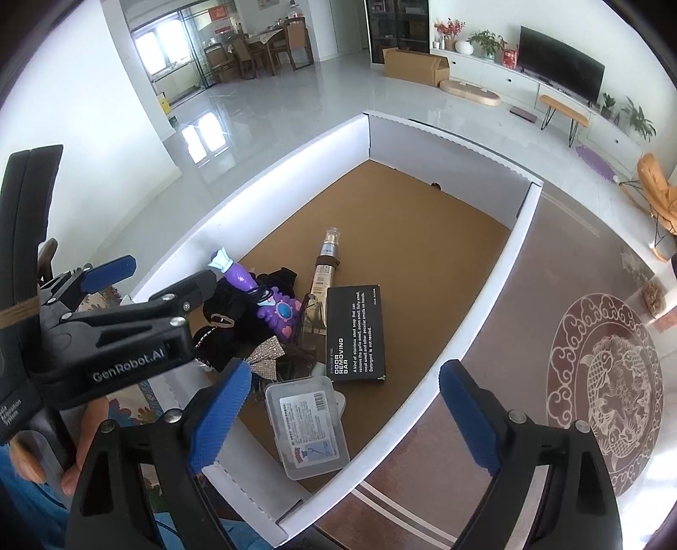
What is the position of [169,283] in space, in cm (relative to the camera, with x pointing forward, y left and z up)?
(24.9, 19.7, 0.9)

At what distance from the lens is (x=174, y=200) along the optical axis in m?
1.471

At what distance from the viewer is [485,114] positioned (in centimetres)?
156.1

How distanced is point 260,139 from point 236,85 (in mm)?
2497

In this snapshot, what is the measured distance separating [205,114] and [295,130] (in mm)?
1789

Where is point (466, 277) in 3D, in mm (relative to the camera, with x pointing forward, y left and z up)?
(301, -155, 17)

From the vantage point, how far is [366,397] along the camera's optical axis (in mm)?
254

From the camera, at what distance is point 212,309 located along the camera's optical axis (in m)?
0.226

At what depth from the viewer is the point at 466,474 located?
200mm

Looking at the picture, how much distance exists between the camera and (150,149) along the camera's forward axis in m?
1.216

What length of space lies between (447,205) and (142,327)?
15.58 inches

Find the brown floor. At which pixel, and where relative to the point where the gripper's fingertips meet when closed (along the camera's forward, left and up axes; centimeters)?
(487, 258), offset (18.0, -19.2, 8.0)

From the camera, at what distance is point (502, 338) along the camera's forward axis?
0.265 meters

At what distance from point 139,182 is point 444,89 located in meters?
2.716

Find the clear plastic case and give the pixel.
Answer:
(309, 423)

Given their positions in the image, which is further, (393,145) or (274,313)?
(393,145)

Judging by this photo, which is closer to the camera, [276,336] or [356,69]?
[276,336]

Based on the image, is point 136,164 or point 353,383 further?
point 136,164

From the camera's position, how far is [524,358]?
250mm
